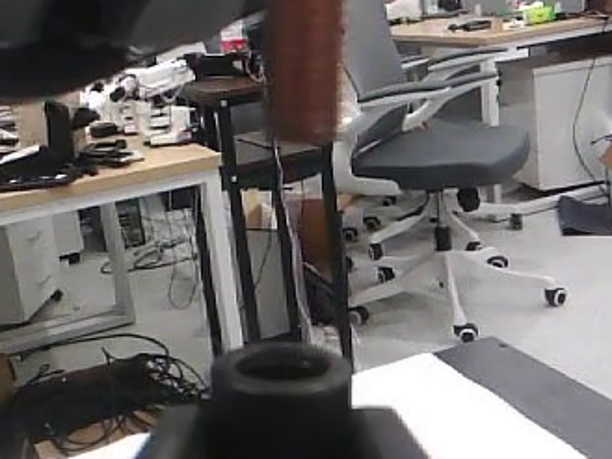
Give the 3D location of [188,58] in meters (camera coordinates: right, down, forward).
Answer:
(-0.279, -0.407, 2.154)

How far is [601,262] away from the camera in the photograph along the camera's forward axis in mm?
3062

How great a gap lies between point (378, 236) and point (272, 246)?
734mm

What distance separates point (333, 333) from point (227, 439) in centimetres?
257.7

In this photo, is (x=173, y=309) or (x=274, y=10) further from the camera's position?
(x=173, y=309)

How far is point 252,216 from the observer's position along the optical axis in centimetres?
260.1

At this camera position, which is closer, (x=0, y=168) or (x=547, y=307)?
(x=0, y=168)

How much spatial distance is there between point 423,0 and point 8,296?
2.27 m

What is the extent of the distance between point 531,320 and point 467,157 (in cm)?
52.2

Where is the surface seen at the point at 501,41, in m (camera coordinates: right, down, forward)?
(0.705, -0.679, 3.316)

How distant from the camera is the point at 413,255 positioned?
3.08 m

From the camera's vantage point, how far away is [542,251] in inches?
127.05

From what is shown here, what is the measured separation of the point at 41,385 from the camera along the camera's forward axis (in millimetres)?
2230

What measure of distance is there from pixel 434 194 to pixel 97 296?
4.054 feet

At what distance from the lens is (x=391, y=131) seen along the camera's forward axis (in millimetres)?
2753

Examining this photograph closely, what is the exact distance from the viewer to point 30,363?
9.077 feet

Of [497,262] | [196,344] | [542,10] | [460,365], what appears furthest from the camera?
[542,10]

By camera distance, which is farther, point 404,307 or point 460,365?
point 404,307

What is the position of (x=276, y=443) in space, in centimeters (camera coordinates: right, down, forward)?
(-0.3, 2.5, 10.5)

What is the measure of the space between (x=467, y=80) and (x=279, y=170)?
0.92m

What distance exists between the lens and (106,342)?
284.8cm

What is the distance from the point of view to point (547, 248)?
10.701 feet

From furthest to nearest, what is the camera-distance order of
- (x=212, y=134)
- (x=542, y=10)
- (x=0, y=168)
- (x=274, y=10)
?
(x=542, y=10) > (x=212, y=134) > (x=0, y=168) > (x=274, y=10)
